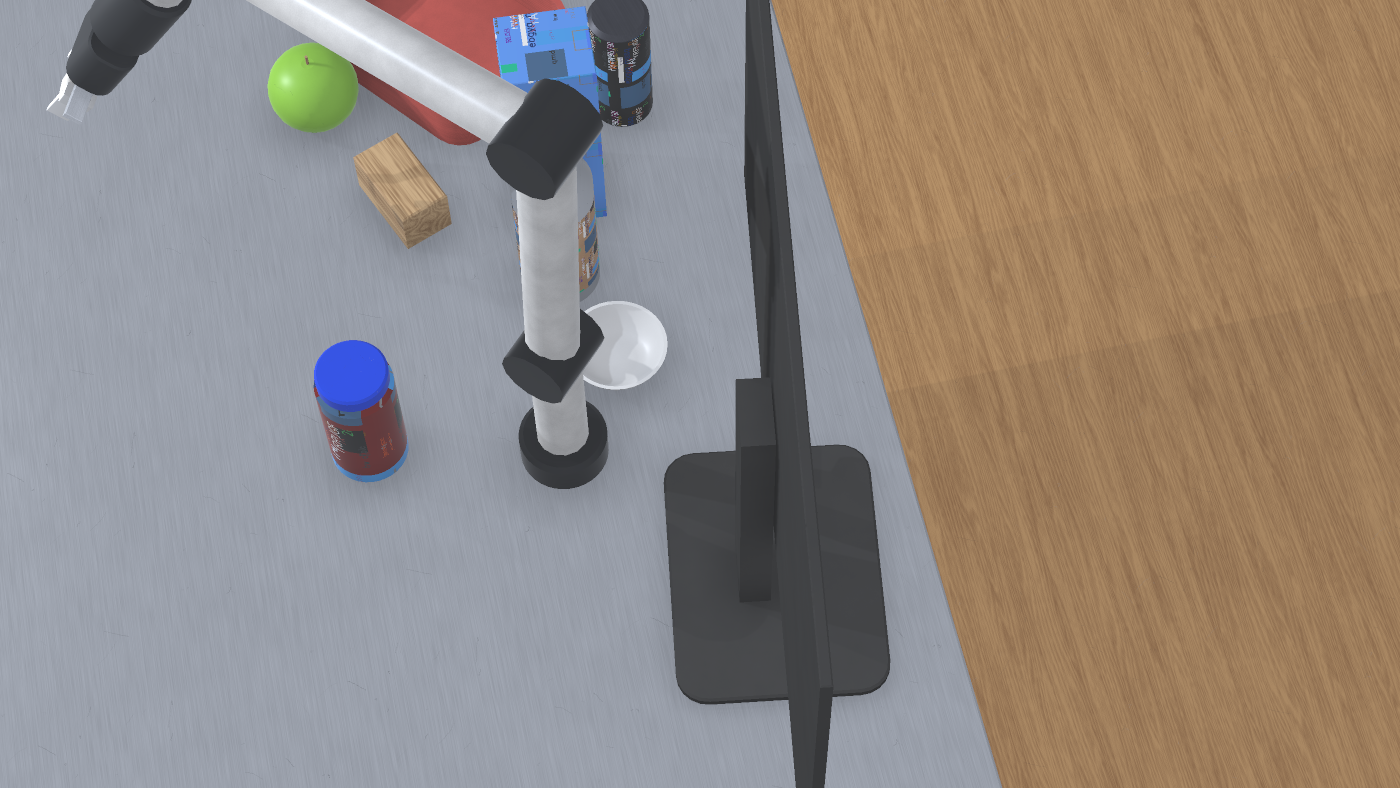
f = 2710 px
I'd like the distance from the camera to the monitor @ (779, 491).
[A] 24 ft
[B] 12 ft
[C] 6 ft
C
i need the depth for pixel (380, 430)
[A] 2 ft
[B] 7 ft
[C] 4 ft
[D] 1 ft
B
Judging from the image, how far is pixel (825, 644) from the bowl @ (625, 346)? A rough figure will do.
2 ft
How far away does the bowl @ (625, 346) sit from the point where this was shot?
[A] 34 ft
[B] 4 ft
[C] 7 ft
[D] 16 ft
C
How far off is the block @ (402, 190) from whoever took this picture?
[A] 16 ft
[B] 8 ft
B
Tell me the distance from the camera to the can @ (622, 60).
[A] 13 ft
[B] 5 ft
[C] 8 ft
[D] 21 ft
C
